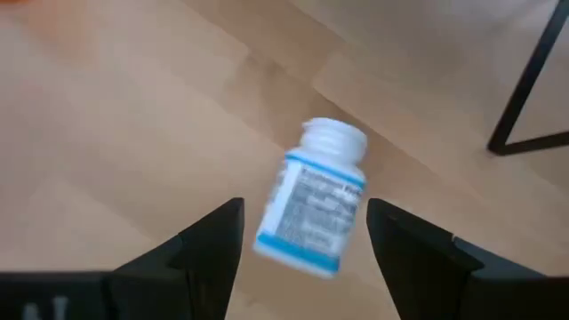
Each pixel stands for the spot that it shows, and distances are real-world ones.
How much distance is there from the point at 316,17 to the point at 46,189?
21.2 cm

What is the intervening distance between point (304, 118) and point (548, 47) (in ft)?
0.704

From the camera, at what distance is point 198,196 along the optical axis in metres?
0.185

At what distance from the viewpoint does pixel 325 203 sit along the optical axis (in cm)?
11.4

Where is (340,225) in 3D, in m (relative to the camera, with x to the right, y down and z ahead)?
(0.022, 0.025, 0.113)

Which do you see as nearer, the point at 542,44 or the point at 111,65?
the point at 111,65

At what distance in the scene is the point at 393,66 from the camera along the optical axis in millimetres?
215

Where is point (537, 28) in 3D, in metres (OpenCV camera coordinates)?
(0.210, -0.109, 0.236)

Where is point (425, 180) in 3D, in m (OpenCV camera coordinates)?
(0.102, 0.014, 0.207)

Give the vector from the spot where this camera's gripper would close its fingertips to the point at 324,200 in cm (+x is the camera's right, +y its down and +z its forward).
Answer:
(0.6, -0.3, 0.5)

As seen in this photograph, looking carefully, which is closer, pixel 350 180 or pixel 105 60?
pixel 350 180

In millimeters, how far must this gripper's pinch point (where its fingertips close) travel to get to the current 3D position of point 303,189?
9

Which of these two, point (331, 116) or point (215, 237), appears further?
point (331, 116)

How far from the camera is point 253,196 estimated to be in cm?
19.0

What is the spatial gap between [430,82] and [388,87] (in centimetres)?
3.5

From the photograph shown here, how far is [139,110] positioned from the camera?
18.7 centimetres

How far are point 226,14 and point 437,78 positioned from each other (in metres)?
0.164

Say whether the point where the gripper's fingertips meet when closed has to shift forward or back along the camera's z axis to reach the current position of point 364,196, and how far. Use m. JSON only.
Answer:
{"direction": "forward", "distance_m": 0.091}

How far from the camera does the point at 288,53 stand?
8.09 inches

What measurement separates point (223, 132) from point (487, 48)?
21.7cm

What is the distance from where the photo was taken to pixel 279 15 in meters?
0.208

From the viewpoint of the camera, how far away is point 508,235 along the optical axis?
208 millimetres

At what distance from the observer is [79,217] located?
0.174 m

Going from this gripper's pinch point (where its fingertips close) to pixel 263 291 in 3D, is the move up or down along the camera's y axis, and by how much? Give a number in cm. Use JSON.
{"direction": "down", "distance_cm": 6.4}

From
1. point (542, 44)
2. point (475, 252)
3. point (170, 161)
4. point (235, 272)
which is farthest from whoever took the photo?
point (542, 44)

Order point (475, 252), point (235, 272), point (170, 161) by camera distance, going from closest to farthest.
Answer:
point (475, 252), point (235, 272), point (170, 161)
